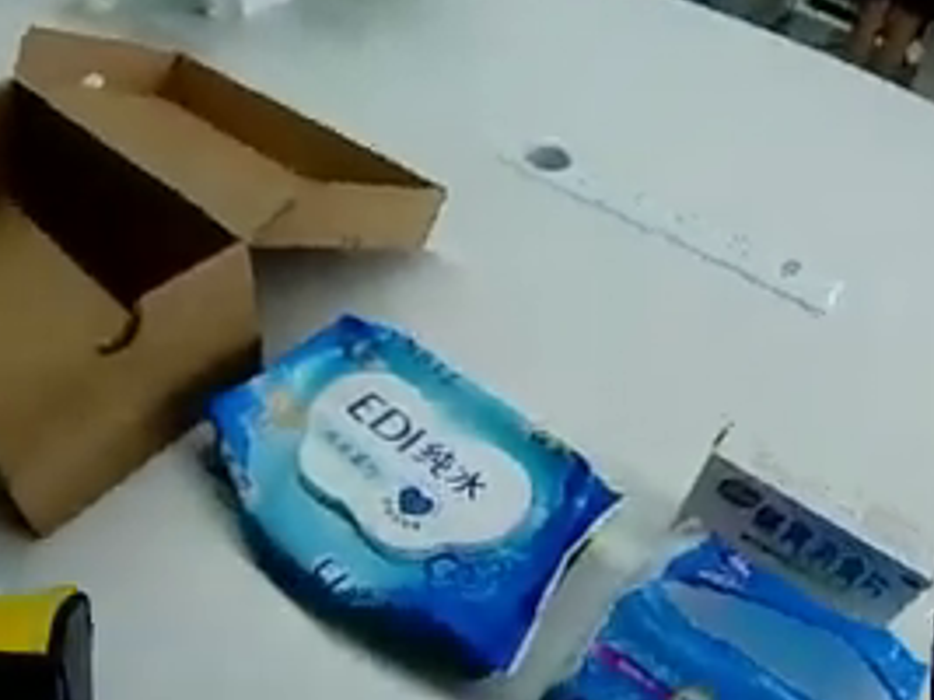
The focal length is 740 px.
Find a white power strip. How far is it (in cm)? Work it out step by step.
Pixel: (697, 236)
Opposite edges: (523, 149), (839, 300)
Size in the image = √((839 − 523)² + (300 − 149)²) = 350 px
Physical size ≈ 28.0 cm
Depth = focal length × physical size / size in the image = 740 × 28.0 / 350 = 59.2 cm
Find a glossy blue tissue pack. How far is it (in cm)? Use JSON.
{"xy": [400, 498], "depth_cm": 29.6}
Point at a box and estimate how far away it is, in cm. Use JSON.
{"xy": [82, 211], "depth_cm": 42.5}
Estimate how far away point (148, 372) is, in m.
0.304
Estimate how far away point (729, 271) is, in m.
0.519
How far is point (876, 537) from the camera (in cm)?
27.3
